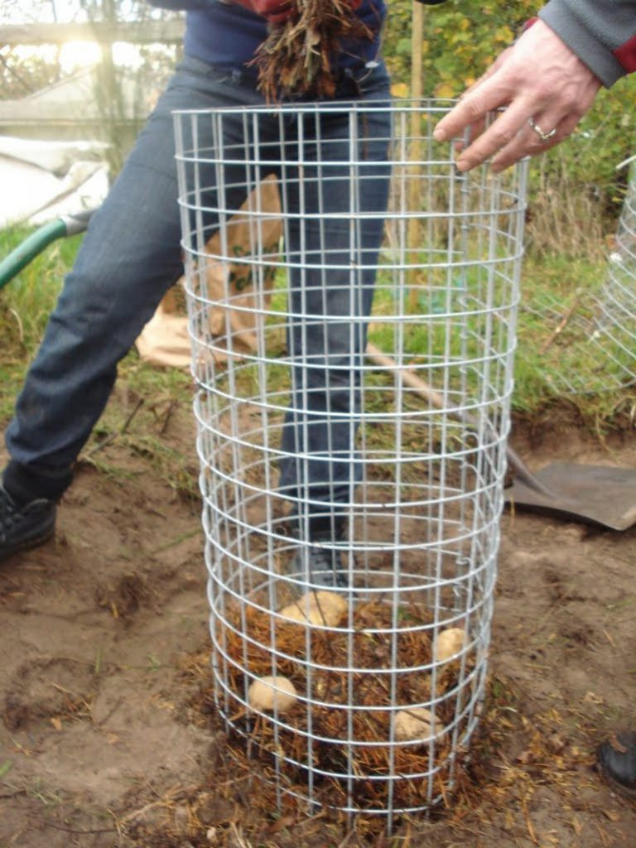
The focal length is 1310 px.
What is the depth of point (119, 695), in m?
2.028
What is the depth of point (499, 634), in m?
2.212
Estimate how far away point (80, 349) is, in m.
2.007
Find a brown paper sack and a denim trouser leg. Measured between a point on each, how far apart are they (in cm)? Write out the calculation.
Brown paper sack: pixel (220, 288), depth ≈ 320.0 cm
Denim trouser leg: pixel (331, 312), depth ≈ 209.5 cm
Gap across the image ≈ 30.0 cm
Depth gap = 320.0 − 209.5 = 110.5 cm
Total distance = √(gap across the image² + depth gap²) = √(30.0² + 110.5²) = 114.5 cm
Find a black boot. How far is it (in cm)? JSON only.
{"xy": [320, 552], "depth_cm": 219.2}
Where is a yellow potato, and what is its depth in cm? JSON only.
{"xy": [317, 609], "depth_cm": 196.5}
